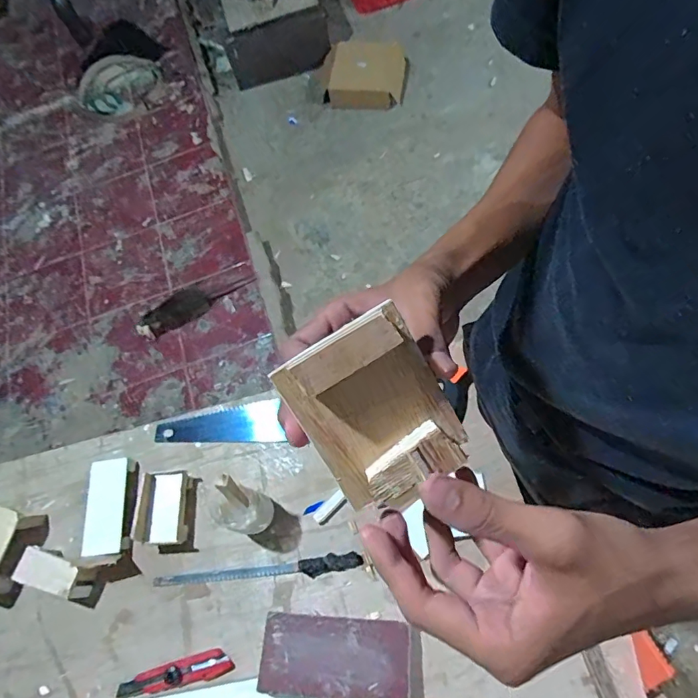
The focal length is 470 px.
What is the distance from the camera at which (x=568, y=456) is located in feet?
1.346

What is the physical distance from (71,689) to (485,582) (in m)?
0.716

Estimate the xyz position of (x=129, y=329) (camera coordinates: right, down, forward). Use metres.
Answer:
(-0.718, -0.062, 1.540)

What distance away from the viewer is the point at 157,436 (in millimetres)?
799

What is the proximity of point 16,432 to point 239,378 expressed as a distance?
69.2 centimetres

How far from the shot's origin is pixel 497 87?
1847 millimetres

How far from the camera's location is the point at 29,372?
4.980 feet

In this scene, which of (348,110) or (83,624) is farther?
(348,110)

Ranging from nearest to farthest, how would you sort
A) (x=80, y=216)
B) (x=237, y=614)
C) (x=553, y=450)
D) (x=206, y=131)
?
(x=553, y=450) < (x=237, y=614) < (x=80, y=216) < (x=206, y=131)

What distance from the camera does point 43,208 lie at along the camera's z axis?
177.1cm

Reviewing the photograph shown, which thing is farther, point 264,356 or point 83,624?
point 264,356

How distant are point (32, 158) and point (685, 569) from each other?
225.7cm

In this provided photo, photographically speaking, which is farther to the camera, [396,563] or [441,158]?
[441,158]

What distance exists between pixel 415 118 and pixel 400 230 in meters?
0.526

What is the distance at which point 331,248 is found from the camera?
5.700ft

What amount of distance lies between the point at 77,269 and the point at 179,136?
664 millimetres

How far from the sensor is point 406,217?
1.759 meters

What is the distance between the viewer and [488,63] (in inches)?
74.31

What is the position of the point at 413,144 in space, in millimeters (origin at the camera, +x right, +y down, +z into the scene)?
(255, -809, 1845)

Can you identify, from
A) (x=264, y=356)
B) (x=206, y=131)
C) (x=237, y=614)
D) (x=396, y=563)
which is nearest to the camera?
(x=396, y=563)

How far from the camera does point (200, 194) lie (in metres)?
1.752

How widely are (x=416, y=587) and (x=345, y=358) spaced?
12.2 cm

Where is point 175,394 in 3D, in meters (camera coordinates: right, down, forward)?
(-0.538, 0.140, 1.459)
